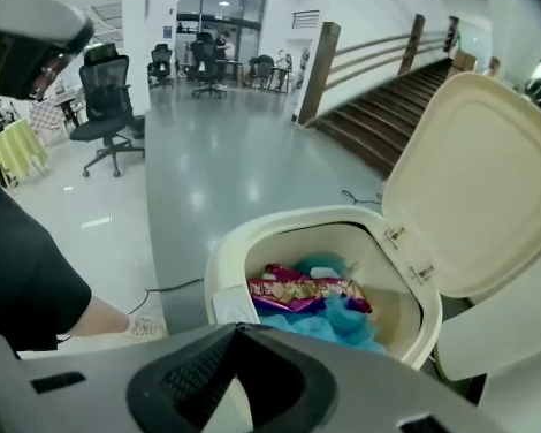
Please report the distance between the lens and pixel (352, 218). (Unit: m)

About 0.267 m.

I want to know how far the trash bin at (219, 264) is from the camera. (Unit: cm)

About 14.3 cm.

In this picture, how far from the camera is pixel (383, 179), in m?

About 1.620 m.

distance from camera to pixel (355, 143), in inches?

About 74.6 in.

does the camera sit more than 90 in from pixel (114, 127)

No.

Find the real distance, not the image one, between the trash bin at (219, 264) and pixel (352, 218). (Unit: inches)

About 8.5 in.

